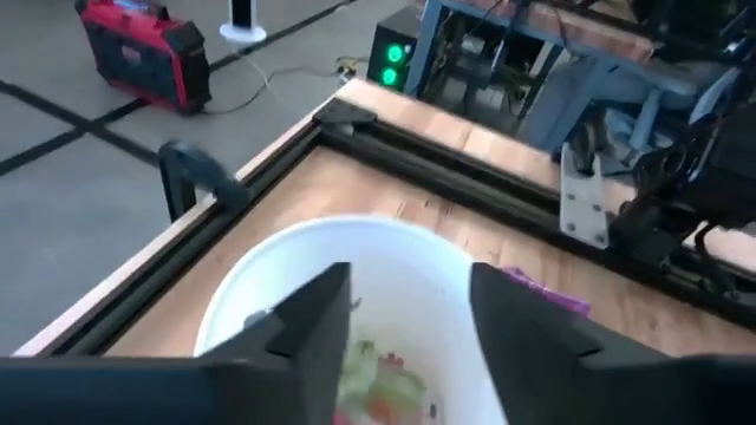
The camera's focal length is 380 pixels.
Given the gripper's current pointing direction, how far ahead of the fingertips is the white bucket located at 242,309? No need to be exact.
Approx. 6 centimetres.

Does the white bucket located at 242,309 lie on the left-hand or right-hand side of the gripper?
Left.

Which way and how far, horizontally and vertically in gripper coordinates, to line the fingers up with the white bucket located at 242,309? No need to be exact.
8 centimetres to the left, 5 centimetres down.

